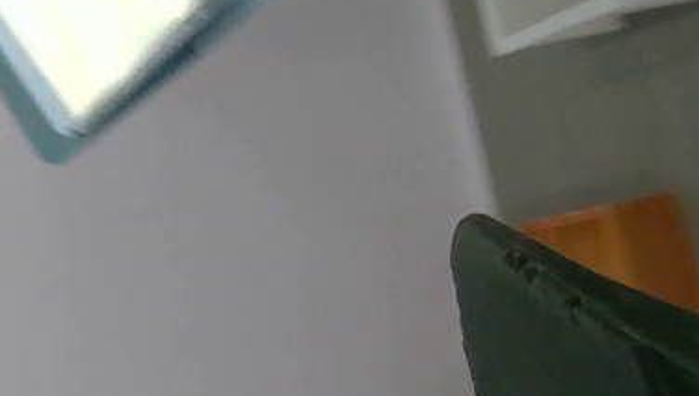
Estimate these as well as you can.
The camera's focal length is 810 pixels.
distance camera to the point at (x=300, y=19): 32 inches
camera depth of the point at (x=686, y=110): 21 inches
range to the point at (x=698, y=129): 21 inches
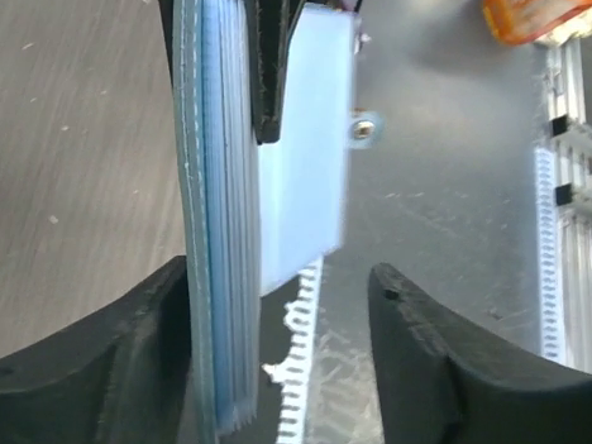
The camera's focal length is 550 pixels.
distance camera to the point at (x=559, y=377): 3 inches
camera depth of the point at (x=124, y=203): 18 inches
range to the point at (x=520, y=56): 33 inches
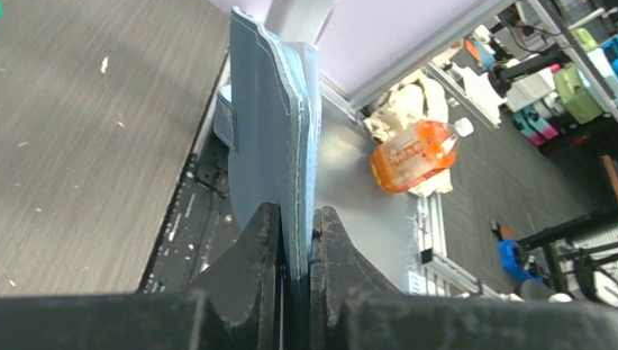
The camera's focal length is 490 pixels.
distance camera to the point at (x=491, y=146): 165 inches
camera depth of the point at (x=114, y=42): 26 inches
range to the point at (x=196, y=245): 24 inches
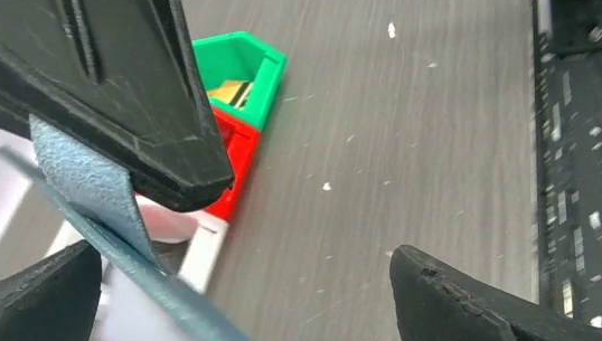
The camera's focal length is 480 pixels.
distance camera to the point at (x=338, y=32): 26 inches
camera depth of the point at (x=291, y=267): 18 inches
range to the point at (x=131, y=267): 5 inches
